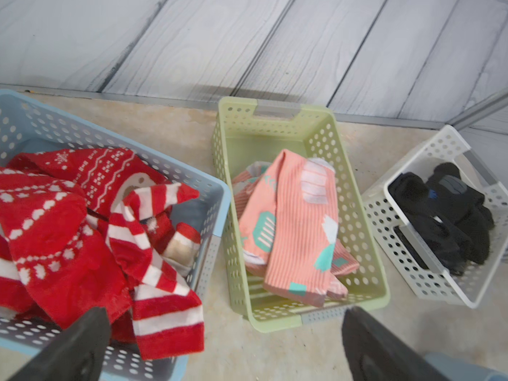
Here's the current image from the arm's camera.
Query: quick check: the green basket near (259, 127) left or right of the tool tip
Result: right
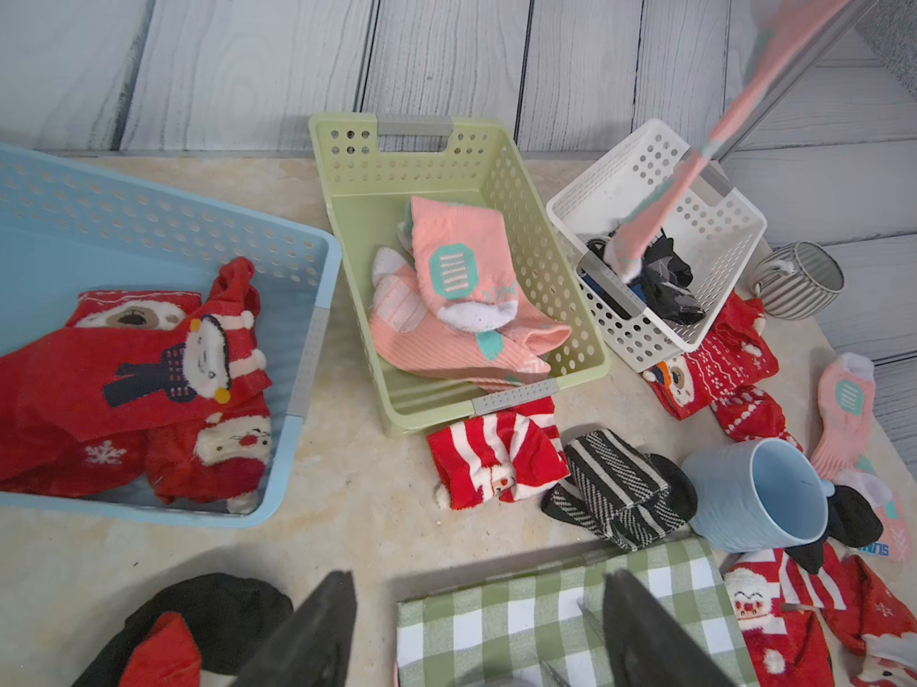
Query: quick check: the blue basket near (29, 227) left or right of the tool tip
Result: left
